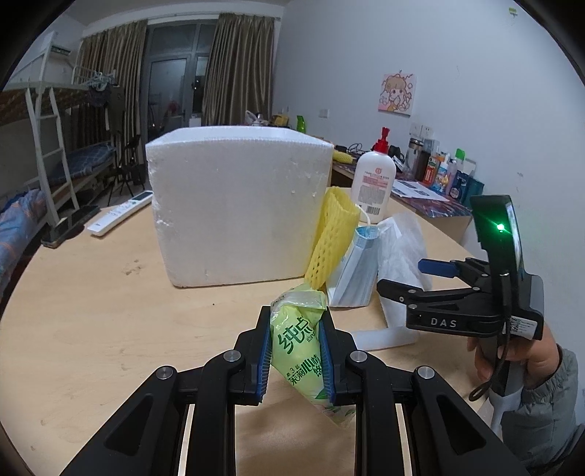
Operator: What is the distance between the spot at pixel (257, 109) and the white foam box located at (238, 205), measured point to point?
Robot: 3.56 meters
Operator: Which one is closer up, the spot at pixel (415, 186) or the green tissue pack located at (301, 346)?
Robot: the green tissue pack located at (301, 346)
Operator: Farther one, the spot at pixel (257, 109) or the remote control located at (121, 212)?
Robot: the spot at pixel (257, 109)
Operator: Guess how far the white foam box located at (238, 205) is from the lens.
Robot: 0.20 meters
